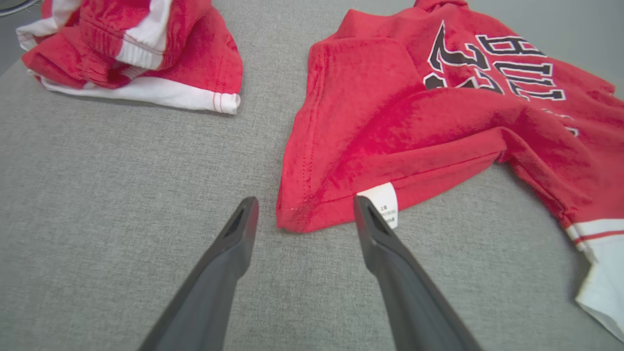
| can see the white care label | yes |
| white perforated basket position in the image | white perforated basket not found |
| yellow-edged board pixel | yellow-edged board not found |
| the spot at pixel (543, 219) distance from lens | 17.8 centimeters |
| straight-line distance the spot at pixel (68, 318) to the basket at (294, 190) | not in frame |
